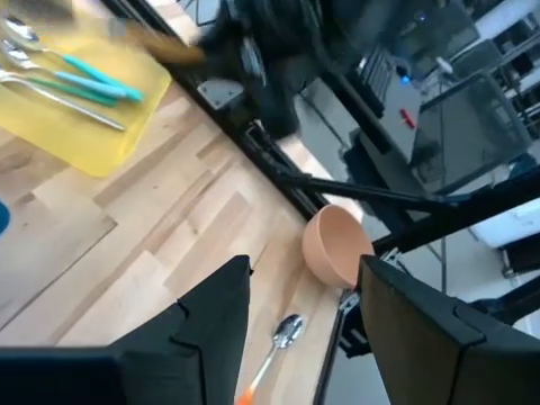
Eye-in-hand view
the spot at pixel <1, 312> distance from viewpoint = 0.33 meters
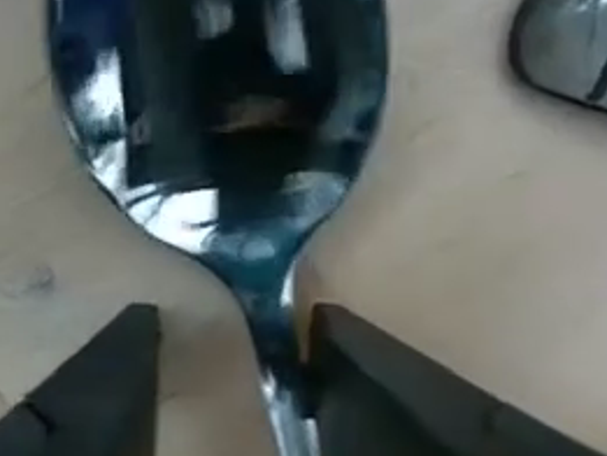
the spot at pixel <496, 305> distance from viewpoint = 0.12 meters
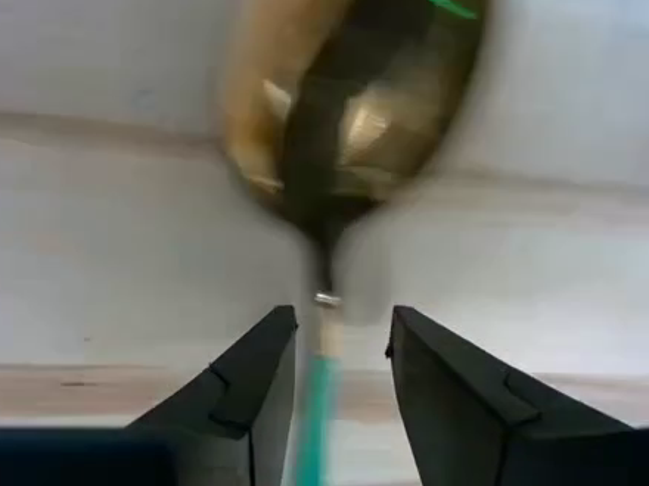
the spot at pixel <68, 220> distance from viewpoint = 0.09 meters
